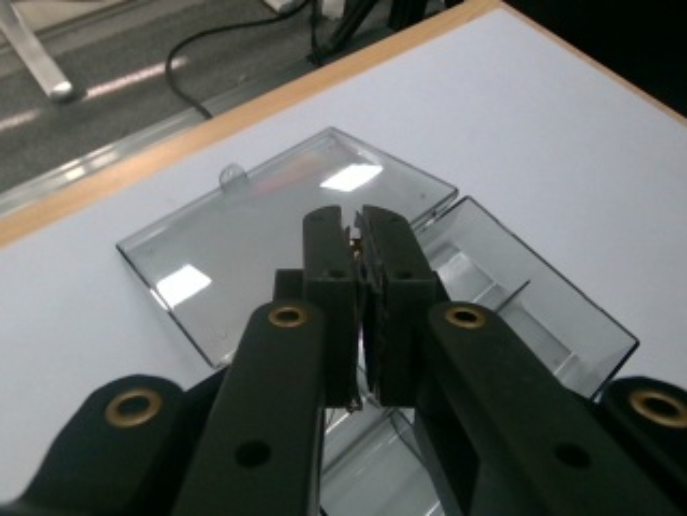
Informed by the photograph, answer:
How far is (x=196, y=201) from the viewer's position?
31.6cm

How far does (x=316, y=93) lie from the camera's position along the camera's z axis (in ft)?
1.310

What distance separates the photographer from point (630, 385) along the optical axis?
0.214 feet

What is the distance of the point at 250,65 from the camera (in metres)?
1.392

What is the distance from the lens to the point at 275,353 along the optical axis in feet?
0.222

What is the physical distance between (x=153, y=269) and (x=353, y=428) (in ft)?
0.489

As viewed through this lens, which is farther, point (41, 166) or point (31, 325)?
point (41, 166)

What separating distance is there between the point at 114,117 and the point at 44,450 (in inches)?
46.65

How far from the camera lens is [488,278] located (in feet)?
1.028

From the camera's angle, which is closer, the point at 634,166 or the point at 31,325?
the point at 31,325

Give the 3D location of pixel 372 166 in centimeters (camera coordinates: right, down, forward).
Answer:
(1.9, -6.3, 32.3)

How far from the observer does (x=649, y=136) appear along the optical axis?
1.358ft

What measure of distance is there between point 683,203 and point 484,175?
0.521 feet

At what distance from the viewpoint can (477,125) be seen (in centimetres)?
39.7

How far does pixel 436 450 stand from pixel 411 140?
0.328 meters

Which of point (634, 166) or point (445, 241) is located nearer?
point (445, 241)

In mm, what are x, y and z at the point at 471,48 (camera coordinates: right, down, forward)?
(123, -203, 456)
